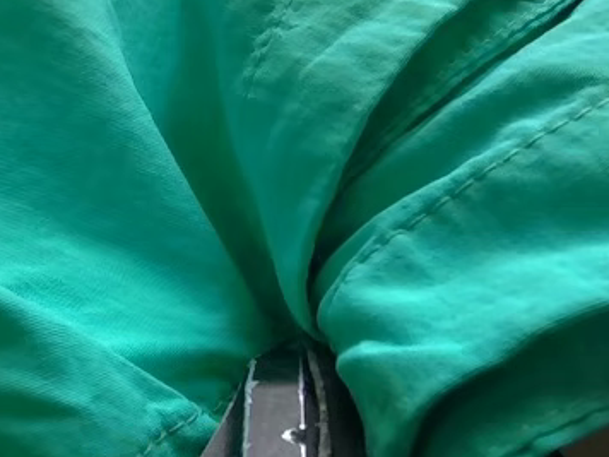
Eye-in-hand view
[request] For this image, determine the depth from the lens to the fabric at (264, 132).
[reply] about 9.2 cm
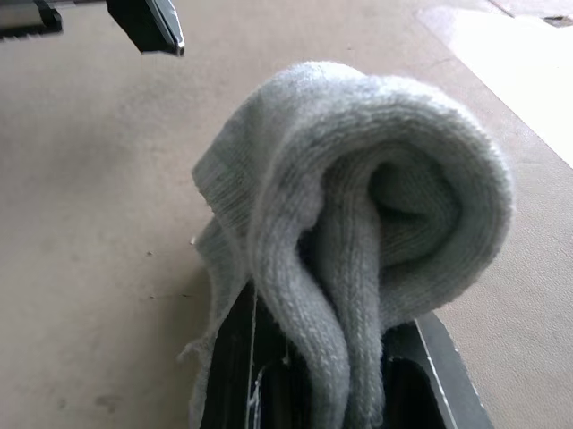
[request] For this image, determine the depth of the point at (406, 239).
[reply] about 6.1 cm
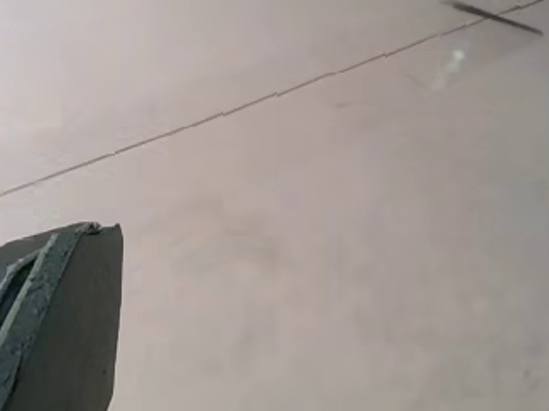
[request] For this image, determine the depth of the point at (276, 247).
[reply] about 22.1 cm
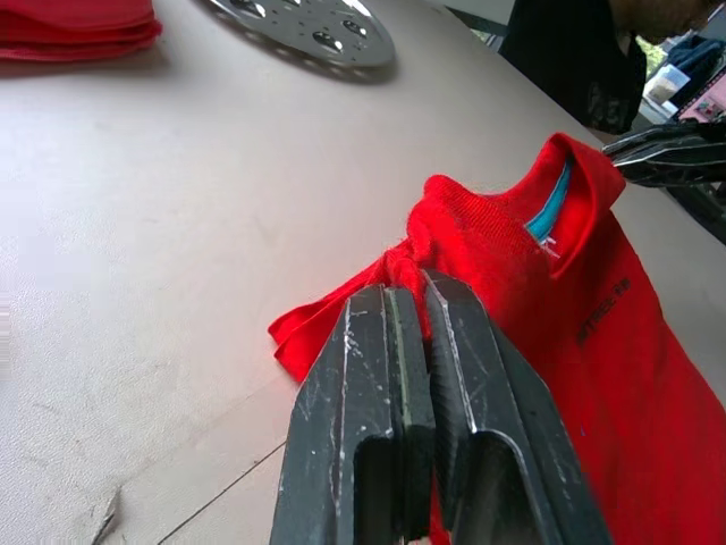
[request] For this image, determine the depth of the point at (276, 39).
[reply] about 31.5 cm
